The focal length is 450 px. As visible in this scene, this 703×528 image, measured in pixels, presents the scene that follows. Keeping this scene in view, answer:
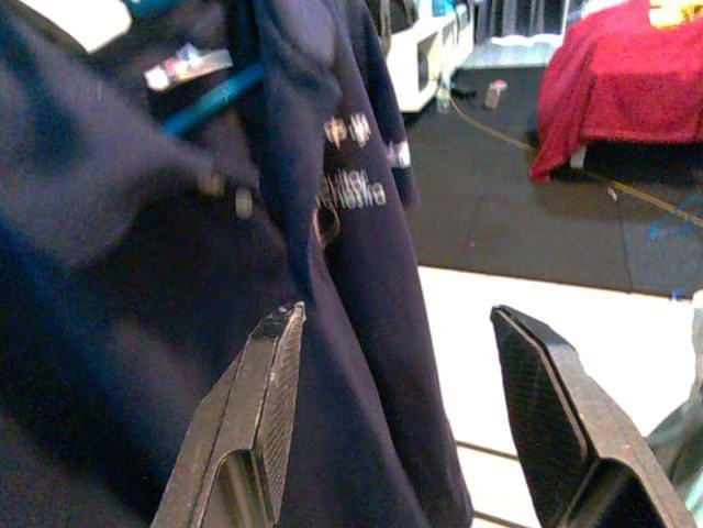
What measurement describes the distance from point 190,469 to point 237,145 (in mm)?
160

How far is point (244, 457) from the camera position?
0.230ft

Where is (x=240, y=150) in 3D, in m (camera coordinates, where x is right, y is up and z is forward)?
(-0.053, 0.048, 0.201)

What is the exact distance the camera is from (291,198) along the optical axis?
208mm

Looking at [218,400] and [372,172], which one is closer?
[218,400]

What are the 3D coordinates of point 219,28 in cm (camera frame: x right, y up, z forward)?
(-5.9, 9.9, 19.0)

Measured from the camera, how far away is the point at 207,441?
0.231 feet

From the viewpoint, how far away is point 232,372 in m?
0.082

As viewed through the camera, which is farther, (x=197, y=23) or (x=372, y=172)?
(x=372, y=172)

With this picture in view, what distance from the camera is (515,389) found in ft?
0.321

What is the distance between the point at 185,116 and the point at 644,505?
0.626 ft

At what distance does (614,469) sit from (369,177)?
228mm

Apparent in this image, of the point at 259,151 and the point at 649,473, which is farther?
the point at 259,151

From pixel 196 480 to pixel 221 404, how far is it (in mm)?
13

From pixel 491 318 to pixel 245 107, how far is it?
0.472 ft

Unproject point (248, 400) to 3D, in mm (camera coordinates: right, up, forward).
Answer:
(-19, -25, 76)

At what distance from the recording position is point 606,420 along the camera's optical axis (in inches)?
2.86

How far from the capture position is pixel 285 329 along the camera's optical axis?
9.5cm

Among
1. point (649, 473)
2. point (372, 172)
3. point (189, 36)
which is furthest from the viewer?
point (372, 172)

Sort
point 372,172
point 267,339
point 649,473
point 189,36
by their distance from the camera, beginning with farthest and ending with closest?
point 372,172, point 189,36, point 267,339, point 649,473

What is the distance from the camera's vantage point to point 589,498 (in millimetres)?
71

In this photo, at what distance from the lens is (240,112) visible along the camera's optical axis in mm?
199
